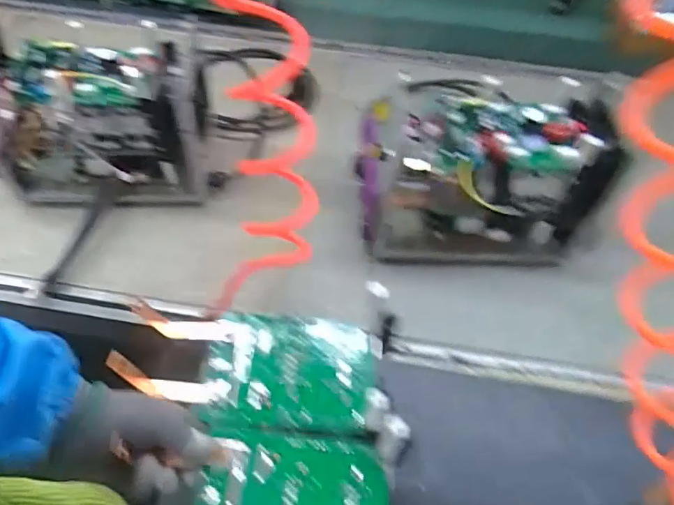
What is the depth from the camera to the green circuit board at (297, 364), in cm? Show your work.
Opposite edges: (205, 367), (375, 381)
True size parallel to the image plane ≈ 16.8 cm
Size in the image = √((375 − 205)² + (381 − 367)²) = 171 px
Focal length ≈ 520 px
Depth = focal length × true size / size in the image = 520 × 16.8 / 171 = 51.1 cm
